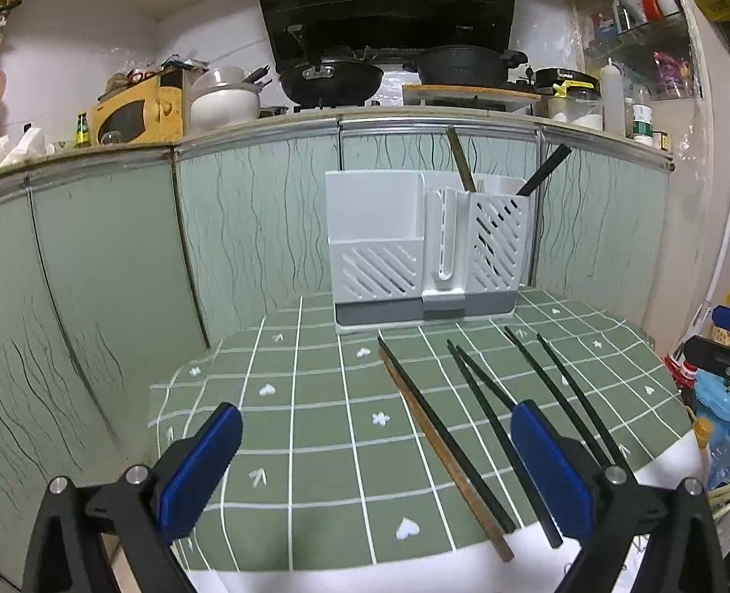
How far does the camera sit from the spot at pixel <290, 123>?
65.5 centimeters
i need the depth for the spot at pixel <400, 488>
19.2 centimeters
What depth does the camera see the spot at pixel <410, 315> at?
38.9 centimeters
